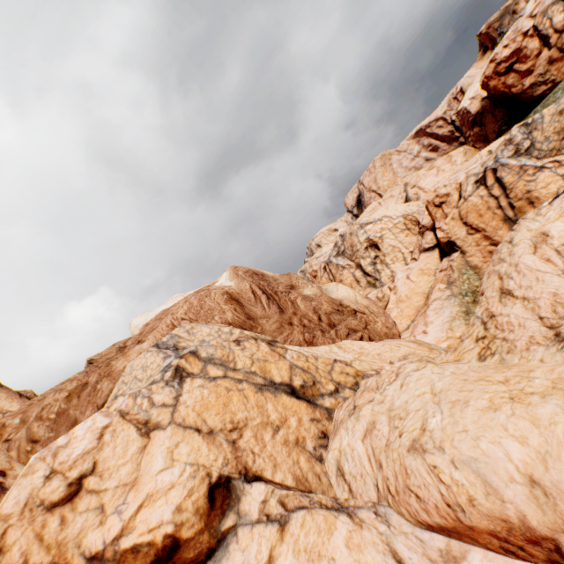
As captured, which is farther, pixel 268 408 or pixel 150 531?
pixel 268 408

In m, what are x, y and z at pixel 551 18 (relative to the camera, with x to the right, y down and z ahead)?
(38.99, -38.23, 40.84)

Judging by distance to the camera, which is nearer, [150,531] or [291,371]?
[150,531]

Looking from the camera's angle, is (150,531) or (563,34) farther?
(563,34)

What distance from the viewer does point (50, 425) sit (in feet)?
40.7

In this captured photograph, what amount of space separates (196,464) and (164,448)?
2.96ft

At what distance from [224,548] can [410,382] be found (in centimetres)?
516

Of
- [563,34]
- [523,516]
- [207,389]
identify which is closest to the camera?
[523,516]

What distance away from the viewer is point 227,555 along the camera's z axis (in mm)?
5289

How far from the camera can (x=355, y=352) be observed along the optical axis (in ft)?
52.0

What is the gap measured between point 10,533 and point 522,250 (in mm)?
11728

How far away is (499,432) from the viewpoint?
4.18 meters

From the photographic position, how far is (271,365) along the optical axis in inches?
382

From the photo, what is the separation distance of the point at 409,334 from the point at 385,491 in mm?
19331

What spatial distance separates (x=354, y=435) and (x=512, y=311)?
457 centimetres

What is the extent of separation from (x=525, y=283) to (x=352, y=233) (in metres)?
37.9

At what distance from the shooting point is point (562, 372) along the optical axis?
171 inches

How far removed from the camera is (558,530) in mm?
3584

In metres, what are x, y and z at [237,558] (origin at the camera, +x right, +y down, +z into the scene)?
(-0.82, 5.10, 5.20)

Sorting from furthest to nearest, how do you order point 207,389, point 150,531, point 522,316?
1. point 207,389
2. point 522,316
3. point 150,531

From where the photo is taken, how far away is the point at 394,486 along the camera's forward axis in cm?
543

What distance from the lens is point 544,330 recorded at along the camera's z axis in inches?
216

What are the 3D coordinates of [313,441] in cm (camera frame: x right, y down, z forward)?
(88, 448, 791)
